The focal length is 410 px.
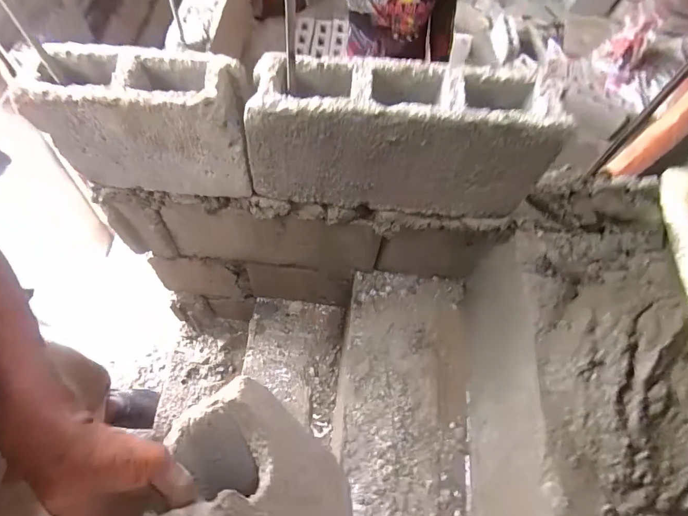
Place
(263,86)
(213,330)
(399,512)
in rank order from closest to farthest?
1. (263,86)
2. (399,512)
3. (213,330)

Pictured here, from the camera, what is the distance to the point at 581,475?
532 millimetres

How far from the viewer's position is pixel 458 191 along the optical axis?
0.61 m

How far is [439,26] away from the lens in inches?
64.89

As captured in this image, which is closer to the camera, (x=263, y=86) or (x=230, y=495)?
(x=230, y=495)

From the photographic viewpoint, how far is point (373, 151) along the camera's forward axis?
1.810ft

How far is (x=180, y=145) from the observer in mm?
549

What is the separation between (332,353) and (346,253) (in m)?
0.32

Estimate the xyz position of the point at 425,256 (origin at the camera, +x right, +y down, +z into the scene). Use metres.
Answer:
(0.167, -0.004, 0.876)

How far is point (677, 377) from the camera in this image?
534mm

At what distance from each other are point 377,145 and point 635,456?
0.48 meters

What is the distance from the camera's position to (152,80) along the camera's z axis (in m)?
0.54

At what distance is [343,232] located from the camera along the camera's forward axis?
0.73 meters

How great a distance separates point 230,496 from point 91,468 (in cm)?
11.7

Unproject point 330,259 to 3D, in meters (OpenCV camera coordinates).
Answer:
(-0.028, 0.003, 0.825)

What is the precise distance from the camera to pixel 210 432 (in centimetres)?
38.4

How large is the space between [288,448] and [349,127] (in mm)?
370

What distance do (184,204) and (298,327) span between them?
1.458 ft

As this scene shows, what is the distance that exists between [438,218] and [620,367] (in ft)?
1.00

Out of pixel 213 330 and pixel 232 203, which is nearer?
pixel 232 203

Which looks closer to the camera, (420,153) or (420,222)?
(420,153)

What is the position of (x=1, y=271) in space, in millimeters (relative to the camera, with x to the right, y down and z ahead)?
(-306, 12, 346)

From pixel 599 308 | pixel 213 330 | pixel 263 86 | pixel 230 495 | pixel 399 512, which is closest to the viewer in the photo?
pixel 230 495
